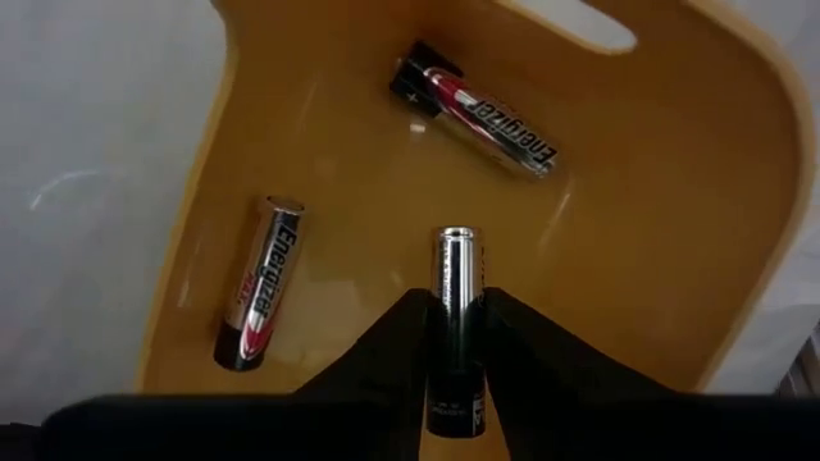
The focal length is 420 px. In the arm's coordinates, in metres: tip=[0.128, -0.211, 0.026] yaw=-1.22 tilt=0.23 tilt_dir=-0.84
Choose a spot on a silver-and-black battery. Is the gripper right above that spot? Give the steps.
Silver-and-black battery: pixel (456, 277)
Where the gripper would land: (451, 306)
Gap right in the image ≈ -0.002 m
Gap up in the image ≈ 0.014 m
Image right, in the arm's axes = (cos(yaw), sin(yaw)) = (cos(-1.22), sin(-1.22)) = (0.344, -0.939)
Image up, in the arm's axes = (-sin(yaw), cos(yaw)) = (0.939, 0.344)
Move = gap right × image right + gap up × image up = -0.002 × (0.344, -0.939) + 0.014 × (0.939, 0.344) = (0.012, 0.007) m
Goal = tip + move = (0.128, -0.211) + (0.012, 0.007) = (0.140, -0.204) m
Distance to move = √(0.012² + 0.007²) = 0.014 m
Lined up (within 0.02 m)? 0.014 < 0.02, so yes
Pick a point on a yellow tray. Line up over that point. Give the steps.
Yellow tray: pixel (718, 219)
Where the gripper would land: (451, 306)
Gap right in the image ≈ 0.051 m
Gap up in the image ≈ 0.027 m
Image right, in the arm's axes = (cos(yaw), sin(yaw)) = (cos(-1.22), sin(-1.22)) = (0.344, -0.939)
Image up, in the arm's axes = (-sin(yaw), cos(yaw)) = (0.939, 0.344)
Move = gap right × image right + gap up × image up = 0.051 × (0.344, -0.939) + 0.027 × (0.939, 0.344) = (0.043, -0.039) m
Goal = tip + move = (0.128, -0.211) + (0.043, -0.039) = (0.171, -0.250) m
Distance to move = √(0.043² + (-0.039)²) = 0.058 m
Lined up to begin with (within 0.02 m)? 0.058 ≥ 0.02, so no
